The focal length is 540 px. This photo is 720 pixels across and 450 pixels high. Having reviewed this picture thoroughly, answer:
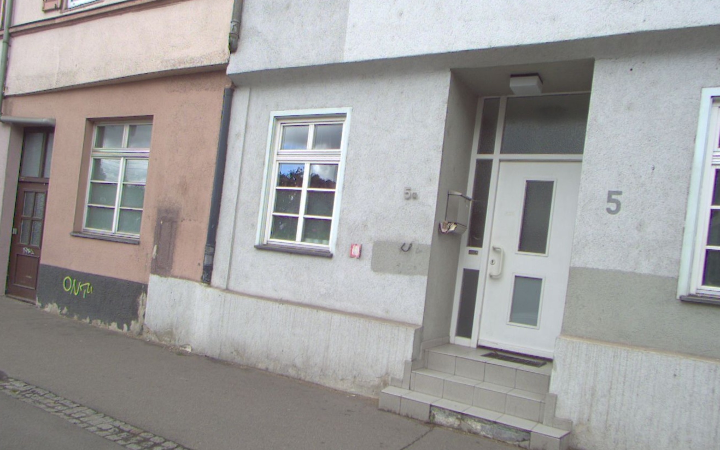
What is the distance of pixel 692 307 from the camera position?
4498 mm

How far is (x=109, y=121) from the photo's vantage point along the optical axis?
855cm

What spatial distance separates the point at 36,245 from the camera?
948 centimetres

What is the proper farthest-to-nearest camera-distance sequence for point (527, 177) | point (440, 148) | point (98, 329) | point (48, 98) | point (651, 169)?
point (48, 98) > point (98, 329) > point (527, 177) > point (440, 148) > point (651, 169)

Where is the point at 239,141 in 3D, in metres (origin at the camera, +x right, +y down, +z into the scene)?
(-1.59, -1.04, 7.15)

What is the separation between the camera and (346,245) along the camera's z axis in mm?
6187

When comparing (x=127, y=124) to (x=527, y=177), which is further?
(x=127, y=124)

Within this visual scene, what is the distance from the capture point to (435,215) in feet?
18.5

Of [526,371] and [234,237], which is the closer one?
[526,371]

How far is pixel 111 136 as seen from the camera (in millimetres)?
8620

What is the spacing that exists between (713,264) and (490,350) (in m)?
2.36

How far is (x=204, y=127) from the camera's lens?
739cm

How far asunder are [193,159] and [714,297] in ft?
20.0

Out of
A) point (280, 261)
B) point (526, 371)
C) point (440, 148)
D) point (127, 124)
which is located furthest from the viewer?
point (127, 124)

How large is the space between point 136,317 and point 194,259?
53.1 inches

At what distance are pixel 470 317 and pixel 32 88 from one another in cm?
822

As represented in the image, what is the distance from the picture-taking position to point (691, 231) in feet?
15.0

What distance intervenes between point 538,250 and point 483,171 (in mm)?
1350

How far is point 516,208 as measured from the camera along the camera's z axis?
20.5ft

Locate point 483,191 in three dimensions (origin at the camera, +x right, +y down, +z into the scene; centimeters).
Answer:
(170, -44, 758)

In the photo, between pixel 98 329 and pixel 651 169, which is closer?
pixel 651 169

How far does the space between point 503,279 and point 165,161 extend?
4883mm

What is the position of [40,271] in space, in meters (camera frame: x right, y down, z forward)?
(-5.42, 0.75, 8.90)
